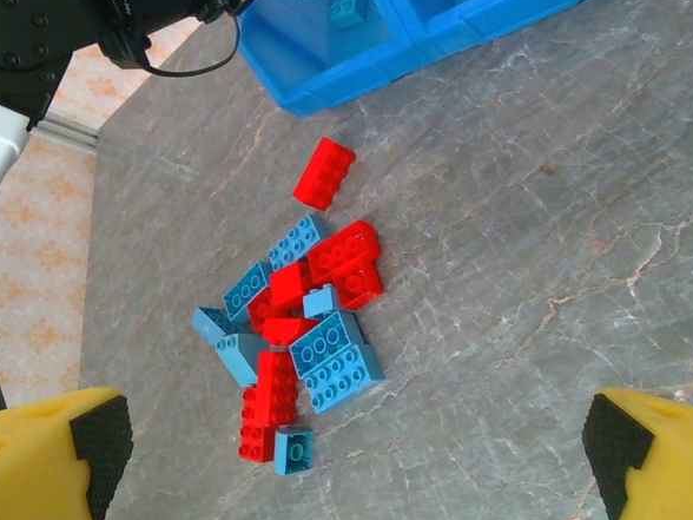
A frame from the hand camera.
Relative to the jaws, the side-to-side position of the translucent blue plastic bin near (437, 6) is 6.6 centimeters right.
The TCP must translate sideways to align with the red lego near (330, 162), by 2.3 centimeters left.
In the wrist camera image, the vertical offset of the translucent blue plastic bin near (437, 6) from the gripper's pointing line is 7.7 centimeters up.
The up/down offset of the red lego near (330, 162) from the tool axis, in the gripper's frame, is 5.3 centimeters down.
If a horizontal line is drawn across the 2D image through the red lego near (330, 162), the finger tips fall below it.
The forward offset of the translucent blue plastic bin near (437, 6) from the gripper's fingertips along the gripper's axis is 34.3 centimeters.
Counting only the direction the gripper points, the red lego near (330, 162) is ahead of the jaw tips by 34.4 centimeters.
